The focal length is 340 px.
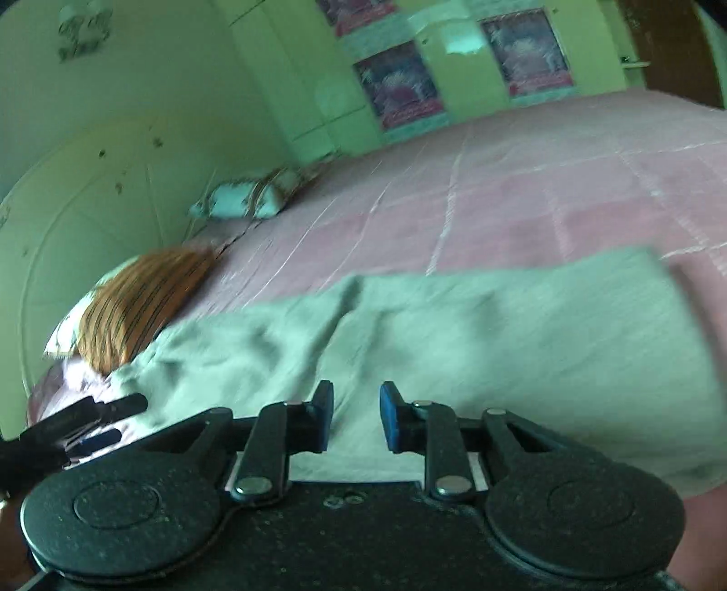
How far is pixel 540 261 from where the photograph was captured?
0.302 meters

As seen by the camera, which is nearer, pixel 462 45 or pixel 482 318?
pixel 482 318

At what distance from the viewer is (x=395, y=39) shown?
1380 mm

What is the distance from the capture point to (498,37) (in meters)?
1.196

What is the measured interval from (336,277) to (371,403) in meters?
0.266

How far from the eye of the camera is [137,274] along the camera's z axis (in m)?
0.683

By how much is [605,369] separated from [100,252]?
4.308 ft

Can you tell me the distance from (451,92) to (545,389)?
183.4cm

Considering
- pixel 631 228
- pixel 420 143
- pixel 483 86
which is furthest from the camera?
pixel 483 86

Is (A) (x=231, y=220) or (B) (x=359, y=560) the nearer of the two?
(B) (x=359, y=560)

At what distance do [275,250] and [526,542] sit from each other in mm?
718

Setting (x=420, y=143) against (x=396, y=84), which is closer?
(x=420, y=143)

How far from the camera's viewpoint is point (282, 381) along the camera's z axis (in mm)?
324

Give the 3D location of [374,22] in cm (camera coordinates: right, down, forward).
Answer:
(10.2, -155.4, 133.6)

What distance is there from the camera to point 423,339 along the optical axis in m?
0.281

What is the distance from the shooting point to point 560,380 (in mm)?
185

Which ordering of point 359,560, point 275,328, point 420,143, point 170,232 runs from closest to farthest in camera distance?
point 359,560, point 275,328, point 420,143, point 170,232

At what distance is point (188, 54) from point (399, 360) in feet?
6.385

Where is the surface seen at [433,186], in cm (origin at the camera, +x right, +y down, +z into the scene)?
(14.7, -23.5, 60.1)

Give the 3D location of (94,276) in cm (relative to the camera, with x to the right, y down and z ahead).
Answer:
(-88.9, -11.8, 90.3)

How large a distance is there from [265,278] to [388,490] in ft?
1.910

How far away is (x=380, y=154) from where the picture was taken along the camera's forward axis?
115.8 centimetres

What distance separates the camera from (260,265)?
68.5 cm
